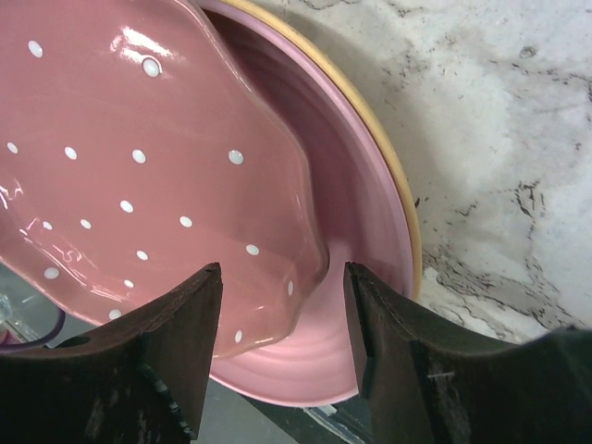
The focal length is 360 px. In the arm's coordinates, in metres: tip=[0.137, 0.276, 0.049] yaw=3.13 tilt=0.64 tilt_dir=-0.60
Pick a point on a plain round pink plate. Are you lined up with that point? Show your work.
Plain round pink plate: at (305, 370)
Going straight down, the gripper lands at: (299, 257)
Error right in the image ~ 0.002 m
Error up in the image ~ -0.073 m
Image right, in the arm's axes = (cos(yaw), sin(yaw)) = (cos(3.13), sin(3.13)) = (-1.000, 0.012)
Image up, in the arm's axes = (-sin(yaw), cos(yaw)) = (-0.012, -1.000)
Move = error right * image right + error up * image up = 0.002 * (-1.000, 0.012) + (-0.073) * (-0.012, -1.000) = (-0.001, 0.073) m
Goal = tip + move = (0.137, 0.276) + (-0.001, 0.073) = (0.136, 0.349) m
Distance to move = sqrt((-0.001)**2 + 0.073**2) = 0.073 m
Lined up (within 0.02 m)? 0.073 >= 0.02, so no
